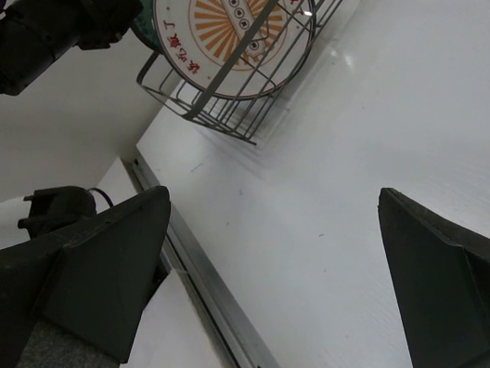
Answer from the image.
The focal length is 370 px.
Along the gripper's pointing direction, the cream plate @ (238, 12) lies ahead of the fingertips by 32.8 cm.
The left/right displacement of the cream plate @ (238, 12) relative to the tool tip is 5.6 cm to the left.
